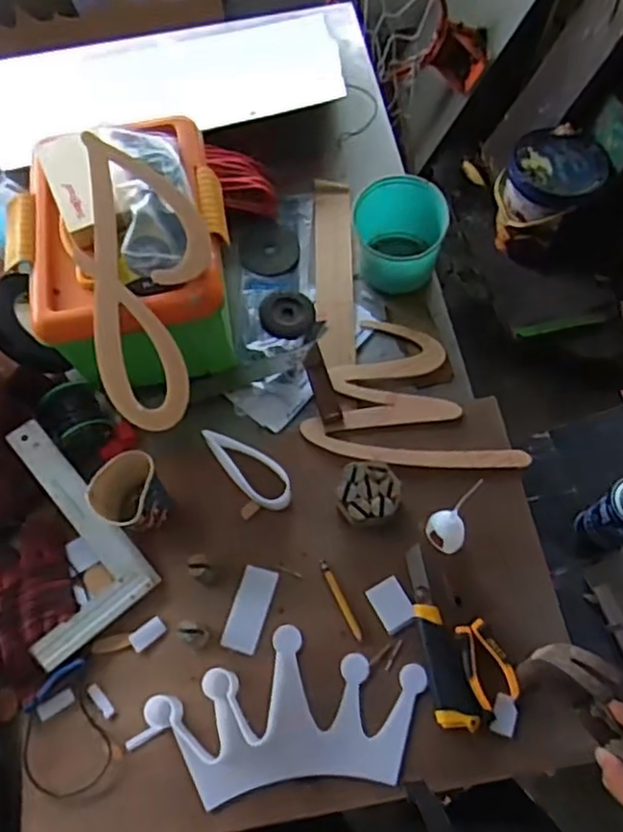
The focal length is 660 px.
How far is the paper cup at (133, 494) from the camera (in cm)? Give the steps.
Edge pixels: (87, 499), (170, 499)
Physical size across the line of sight ≈ 9.5 cm
Size in pixels = 170 - 87 = 83 px
Depth = focal length × physical size / size in pixels = 660 × 9.5 / 83 = 75.5 cm
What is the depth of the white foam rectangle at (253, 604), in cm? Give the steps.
Edge pixels: (263, 568), (236, 652)
Physical size across the line of sight ≈ 10.0 cm
Size in pixels = √((263 - 236)² + (652 - 568)²) = 88 px
Depth = focal length × physical size / size in pixels = 660 × 10.0 / 88 = 75.0 cm
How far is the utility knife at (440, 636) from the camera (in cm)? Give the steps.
Edge pixels: (408, 551), (474, 732)
Physical size across the line of sight ≈ 21.0 cm
Size in pixels = √((474 - 408)² + (732 - 551)²) = 193 px
Depth = focal length × physical size / size in pixels = 660 × 21.0 / 193 = 71.8 cm
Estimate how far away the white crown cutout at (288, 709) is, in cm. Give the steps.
Edge pixels: (129, 742), (417, 702)
Physical size across the line of sight ≈ 30.6 cm
Size in pixels = √((417 - 129)² + (742 - 702)²) = 291 px
Depth = focal length × physical size / size in pixels = 660 × 30.6 / 291 = 69.4 cm
